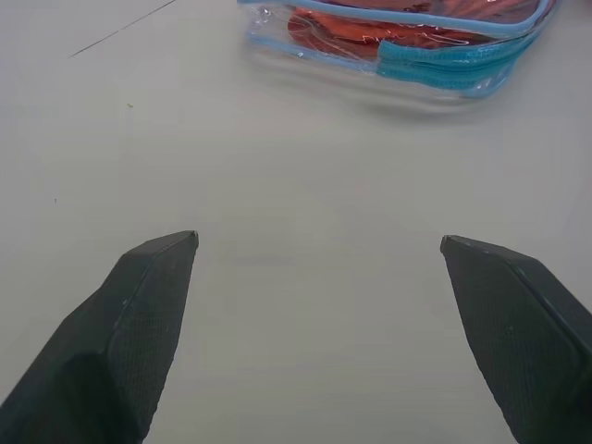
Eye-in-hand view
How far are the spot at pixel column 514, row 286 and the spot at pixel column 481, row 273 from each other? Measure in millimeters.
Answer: 12 mm
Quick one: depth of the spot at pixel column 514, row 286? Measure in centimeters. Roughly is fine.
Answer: 7 cm
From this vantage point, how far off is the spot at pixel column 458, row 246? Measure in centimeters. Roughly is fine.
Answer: 9 cm
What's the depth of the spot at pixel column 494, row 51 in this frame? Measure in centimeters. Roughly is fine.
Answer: 19 cm
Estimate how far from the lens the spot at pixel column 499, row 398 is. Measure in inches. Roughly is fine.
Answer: 3 in
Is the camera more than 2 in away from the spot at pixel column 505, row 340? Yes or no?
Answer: yes
